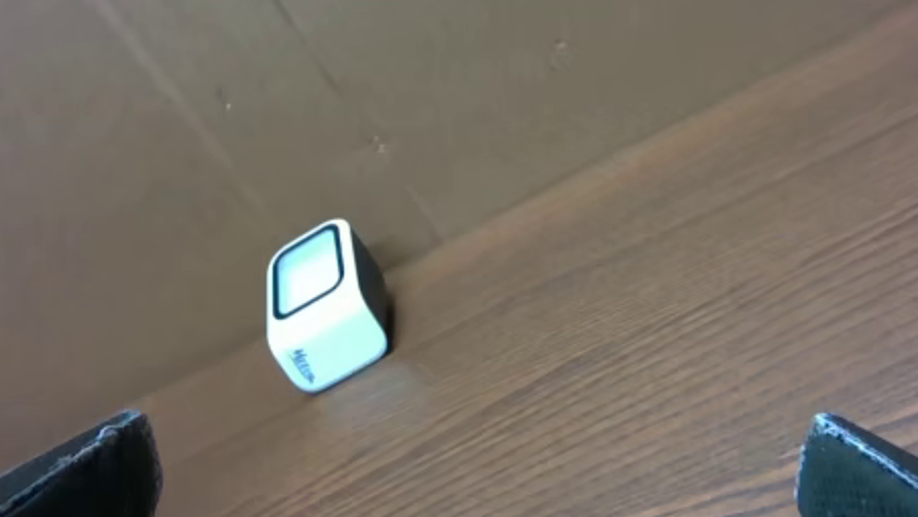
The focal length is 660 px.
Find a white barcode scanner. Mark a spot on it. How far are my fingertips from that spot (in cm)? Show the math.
Where the fingertips would meet: at (475, 449), depth ~ 9.5 cm
White barcode scanner: at (326, 290), depth ~ 54.2 cm
Forward = object depth - fingertip depth = 54.2 - 9.5 = 44.7 cm
Right of the fingertips ~ -12.3 cm
Down from the fingertips ~ 3.3 cm
Distance = sqrt(forward**2 + right**2 + down**2) = sqrt(44.7**2 + (-12.3)**2 + 3.3**2) = 46.5 cm
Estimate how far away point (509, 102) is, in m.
0.612
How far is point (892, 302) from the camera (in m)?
0.321
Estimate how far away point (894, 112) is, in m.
0.448
